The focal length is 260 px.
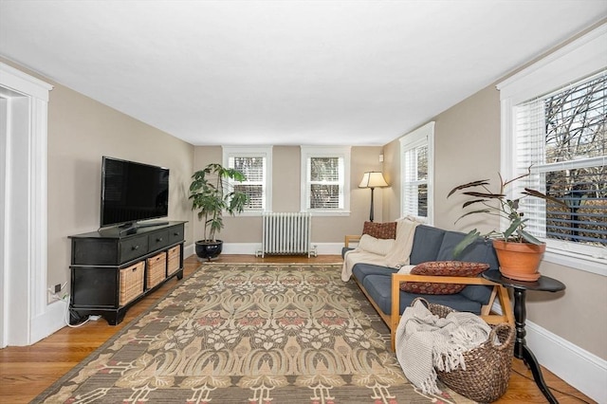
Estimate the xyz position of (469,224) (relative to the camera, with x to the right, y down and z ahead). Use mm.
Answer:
(1758, 237, 2768)

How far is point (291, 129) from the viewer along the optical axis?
4.05 m

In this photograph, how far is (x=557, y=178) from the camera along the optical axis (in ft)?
6.31

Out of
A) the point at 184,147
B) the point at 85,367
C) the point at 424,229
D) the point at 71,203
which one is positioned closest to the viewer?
the point at 85,367

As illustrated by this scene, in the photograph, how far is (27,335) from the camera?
216cm

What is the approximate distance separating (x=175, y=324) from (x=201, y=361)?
712 mm

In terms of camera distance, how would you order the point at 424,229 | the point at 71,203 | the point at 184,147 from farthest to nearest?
the point at 184,147 → the point at 424,229 → the point at 71,203

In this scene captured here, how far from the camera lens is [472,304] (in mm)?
2125

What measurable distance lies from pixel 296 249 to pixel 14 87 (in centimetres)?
427

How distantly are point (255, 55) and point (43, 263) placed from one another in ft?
8.30

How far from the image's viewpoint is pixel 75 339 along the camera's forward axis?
2258 millimetres

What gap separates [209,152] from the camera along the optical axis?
5.39 metres

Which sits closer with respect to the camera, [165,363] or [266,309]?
[165,363]

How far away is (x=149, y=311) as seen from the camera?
2766 mm

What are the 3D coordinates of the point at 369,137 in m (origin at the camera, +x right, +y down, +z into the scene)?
(1.16, -1.13, 4.58)

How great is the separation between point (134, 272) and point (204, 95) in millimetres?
1993

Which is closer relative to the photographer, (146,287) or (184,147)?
(146,287)

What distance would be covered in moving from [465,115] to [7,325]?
468cm

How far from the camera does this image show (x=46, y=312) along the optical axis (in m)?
2.31

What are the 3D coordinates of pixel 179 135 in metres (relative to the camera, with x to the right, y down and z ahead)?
(-2.13, -1.15, 4.48)

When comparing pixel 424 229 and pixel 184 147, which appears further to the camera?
pixel 184 147

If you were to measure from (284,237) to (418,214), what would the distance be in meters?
2.54

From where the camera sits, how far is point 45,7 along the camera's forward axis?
57.1 inches
